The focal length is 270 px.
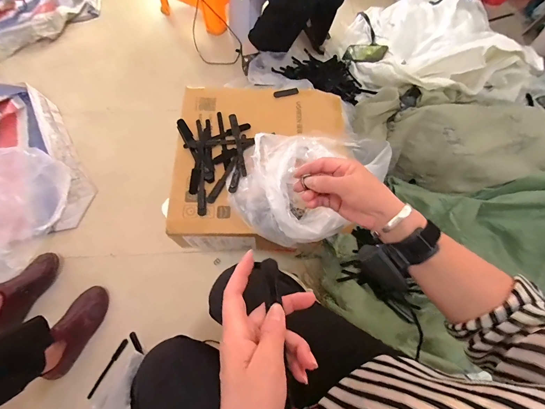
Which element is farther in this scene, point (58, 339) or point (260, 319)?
point (58, 339)

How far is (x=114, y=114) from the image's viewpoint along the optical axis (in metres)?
1.059

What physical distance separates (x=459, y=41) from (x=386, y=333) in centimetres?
99.7

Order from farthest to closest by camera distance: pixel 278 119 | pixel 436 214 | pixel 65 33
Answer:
pixel 65 33
pixel 436 214
pixel 278 119

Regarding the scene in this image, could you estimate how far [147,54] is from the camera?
3.741ft

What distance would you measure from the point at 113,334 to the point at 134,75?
3.175ft

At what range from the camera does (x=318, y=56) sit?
1.155 metres

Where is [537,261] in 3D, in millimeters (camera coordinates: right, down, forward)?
(625, 134, 645)

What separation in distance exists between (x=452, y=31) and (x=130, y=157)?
4.108 ft

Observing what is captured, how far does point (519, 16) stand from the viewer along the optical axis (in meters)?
1.261

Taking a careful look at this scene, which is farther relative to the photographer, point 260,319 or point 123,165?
point 123,165

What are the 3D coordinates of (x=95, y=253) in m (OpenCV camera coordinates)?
(-0.572, 0.158, 0.885)

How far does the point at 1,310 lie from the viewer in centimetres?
70.3

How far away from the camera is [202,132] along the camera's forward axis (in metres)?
0.610

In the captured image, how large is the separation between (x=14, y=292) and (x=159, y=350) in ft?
2.002

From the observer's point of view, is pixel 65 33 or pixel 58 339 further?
pixel 65 33

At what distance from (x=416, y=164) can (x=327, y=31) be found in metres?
0.684

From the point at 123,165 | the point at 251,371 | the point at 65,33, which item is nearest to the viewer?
the point at 251,371

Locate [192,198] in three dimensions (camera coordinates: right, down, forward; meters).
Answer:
(-0.165, -0.014, 0.565)

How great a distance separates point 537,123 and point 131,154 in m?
1.318

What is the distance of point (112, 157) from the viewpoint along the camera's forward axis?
3.316ft

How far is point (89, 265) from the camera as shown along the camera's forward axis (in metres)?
0.854

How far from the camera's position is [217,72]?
114.3 centimetres
